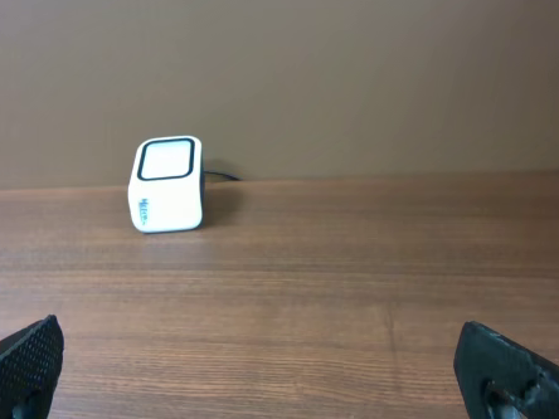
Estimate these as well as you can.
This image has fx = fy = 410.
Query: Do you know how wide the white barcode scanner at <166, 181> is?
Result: About 94 mm.
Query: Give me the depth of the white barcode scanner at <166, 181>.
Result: Maybe 508 mm.
